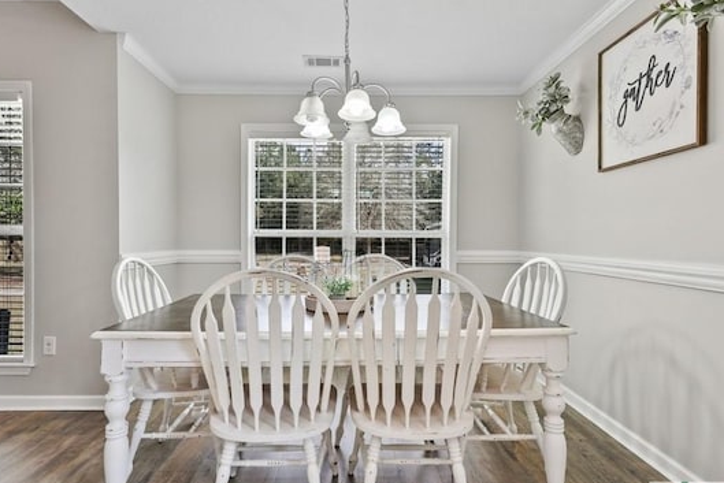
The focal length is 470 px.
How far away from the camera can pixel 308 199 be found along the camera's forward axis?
13.2 ft

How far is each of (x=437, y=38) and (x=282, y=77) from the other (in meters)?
1.28

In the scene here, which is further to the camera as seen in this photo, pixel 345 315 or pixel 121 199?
pixel 121 199

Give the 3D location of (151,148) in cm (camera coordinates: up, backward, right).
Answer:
(67, -340, -152)

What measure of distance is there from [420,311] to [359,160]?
2.15 m

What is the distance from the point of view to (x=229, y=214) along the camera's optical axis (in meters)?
3.94

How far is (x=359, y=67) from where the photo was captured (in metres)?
3.50

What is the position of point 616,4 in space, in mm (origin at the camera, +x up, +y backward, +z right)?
(1221, -2492, 1312)

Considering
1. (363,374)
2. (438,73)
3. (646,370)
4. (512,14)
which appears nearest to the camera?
(363,374)

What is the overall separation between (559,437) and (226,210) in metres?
3.05

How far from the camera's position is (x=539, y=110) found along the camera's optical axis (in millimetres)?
2971

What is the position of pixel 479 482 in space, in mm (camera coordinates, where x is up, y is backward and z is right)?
(-1059, -2077, 516)

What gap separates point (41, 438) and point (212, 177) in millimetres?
2208

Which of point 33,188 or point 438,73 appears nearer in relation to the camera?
point 33,188

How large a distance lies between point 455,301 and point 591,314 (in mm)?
1632

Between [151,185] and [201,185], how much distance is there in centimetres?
57

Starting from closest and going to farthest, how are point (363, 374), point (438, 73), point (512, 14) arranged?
1. point (363, 374)
2. point (512, 14)
3. point (438, 73)

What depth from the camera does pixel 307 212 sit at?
13.2 feet

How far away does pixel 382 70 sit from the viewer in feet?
11.6

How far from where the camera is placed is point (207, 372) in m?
1.58

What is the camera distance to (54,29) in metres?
2.86

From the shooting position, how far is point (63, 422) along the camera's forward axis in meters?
2.69

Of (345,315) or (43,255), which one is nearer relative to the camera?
(345,315)
